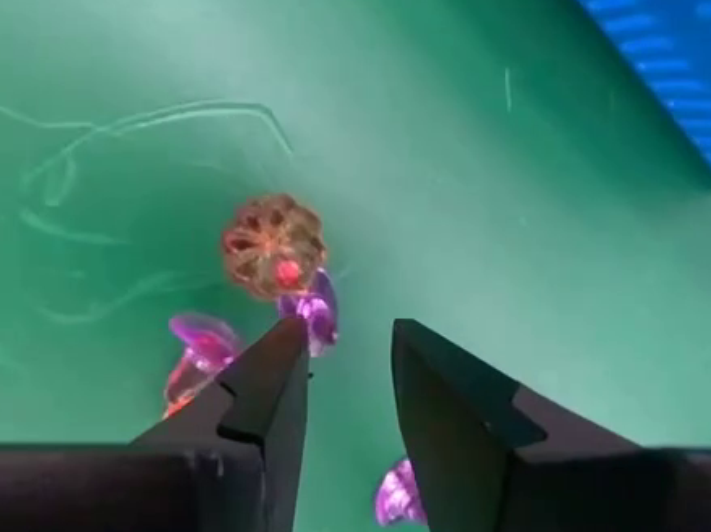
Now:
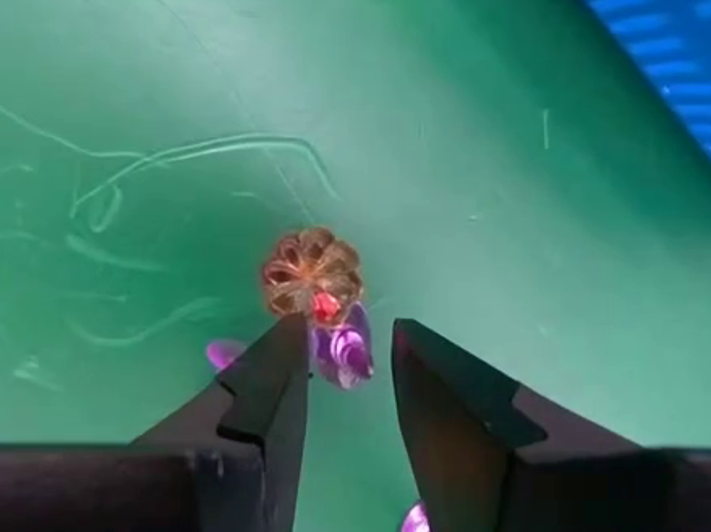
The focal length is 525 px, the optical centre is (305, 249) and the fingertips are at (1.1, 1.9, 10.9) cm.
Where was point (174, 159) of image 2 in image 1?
[128, 128]
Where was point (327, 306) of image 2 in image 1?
[290, 273]
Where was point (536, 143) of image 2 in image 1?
[501, 106]
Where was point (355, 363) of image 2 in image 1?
[321, 331]
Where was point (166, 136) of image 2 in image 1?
[119, 106]
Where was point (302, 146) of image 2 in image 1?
[260, 112]
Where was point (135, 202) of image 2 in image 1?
[89, 174]
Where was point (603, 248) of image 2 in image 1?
[569, 211]
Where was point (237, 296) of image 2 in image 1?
[198, 267]
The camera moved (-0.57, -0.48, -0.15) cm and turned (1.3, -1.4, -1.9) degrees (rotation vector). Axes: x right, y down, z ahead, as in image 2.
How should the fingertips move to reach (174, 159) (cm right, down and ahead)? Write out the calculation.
Match in image 1: (128, 128)
Lens distortion: small
Without the rotation = (128, 128) rotated by (-1.3, 1.4, 1.9) degrees = (147, 136)
Shift in x = 147 - 174 = -27 px
Pixels from centre = 147 - 305 = -158 px
Depth = (focal length × move right - pixels from centre × move ahead) / shift = (525 × (-0.57) - (-158) × (-0.15)) / (-27) = (-299.25 - 23.7) / (-27) = -322.95 / (-27) = 12.0 cm
Right of the camera = (x - centre x) × depth / focal length = (174 - 305) × 12.0 / 525 = -3.0 cm
Down from the camera = (y - centre y) × depth / focal length = (159 - 249) × 12.0 / 525 = -2.1 cm
From the fingertips = (right, down, depth) - fingertips = (-3.0, -2.1, 12.0) - (1.1, 1.9, 10.9) = (-4.1, -4.0, 1.1) cm
Between the fingers? no
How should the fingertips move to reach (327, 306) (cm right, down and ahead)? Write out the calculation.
Match in image 1: (290, 273)
Lens distortion: small
Without the rotation = (290, 273) rotated by (-1.3, 1.4, 1.9) degrees = (302, 285)
Shift in x = 302 - 327 = -25 px
Pixels from centre = 302 - 305 = -3 px
Depth = (focal length × move right - pixels from centre × move ahead) / shift = (525 × (-0.57) - (-3) × (-0.15)) / (-25) = (-299.25 - 0.45) / (-25) = -299.7 / (-25) = 12.0 cm
Right of the camera = (x - centre x) × depth / focal length = (327 - 305) × 12.0 / 525 = 0.5 cm
Down from the camera = (y - centre y) × depth / focal length = (306 - 249) × 12.0 / 525 = 1.3 cm
From the fingertips = (right, down, depth) - fingertips = (0.5, 1.3, 12.0) - (1.1, 1.9, 10.9) = (-0.6, -0.6, 1.1) cm
Between the fingers? maybe
